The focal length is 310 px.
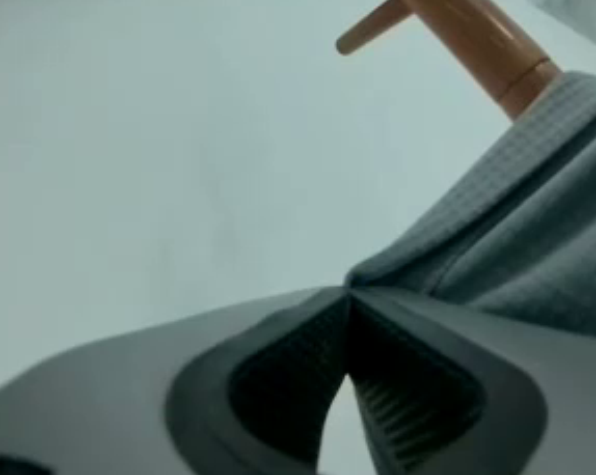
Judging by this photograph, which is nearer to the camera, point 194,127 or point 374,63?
point 194,127

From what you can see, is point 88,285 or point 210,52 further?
point 210,52

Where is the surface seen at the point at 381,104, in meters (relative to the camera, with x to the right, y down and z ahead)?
(0.202, -0.320, 0.699)

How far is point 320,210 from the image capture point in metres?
0.62

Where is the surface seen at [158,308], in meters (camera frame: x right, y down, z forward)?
(-0.232, 0.125, 0.537)

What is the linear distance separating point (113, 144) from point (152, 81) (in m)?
0.17

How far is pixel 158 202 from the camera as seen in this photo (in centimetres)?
57.6

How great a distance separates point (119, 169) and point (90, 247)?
0.514 feet

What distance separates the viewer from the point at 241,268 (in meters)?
0.57

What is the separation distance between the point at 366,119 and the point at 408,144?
11.7 centimetres

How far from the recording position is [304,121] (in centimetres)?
65.8

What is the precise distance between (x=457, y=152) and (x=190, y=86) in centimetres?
66.6

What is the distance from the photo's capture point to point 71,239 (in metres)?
0.54

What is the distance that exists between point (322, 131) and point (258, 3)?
0.46 meters

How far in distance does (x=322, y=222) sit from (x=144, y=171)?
0.36m

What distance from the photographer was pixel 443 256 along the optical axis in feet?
0.37

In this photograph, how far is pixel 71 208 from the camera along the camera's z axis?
54.6 centimetres

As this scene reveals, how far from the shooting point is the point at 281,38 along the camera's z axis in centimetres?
70.4

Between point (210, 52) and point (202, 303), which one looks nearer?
point (202, 303)

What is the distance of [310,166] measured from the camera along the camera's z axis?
25.05 inches

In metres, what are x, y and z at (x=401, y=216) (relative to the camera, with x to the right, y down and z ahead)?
(0.215, -0.037, 0.639)
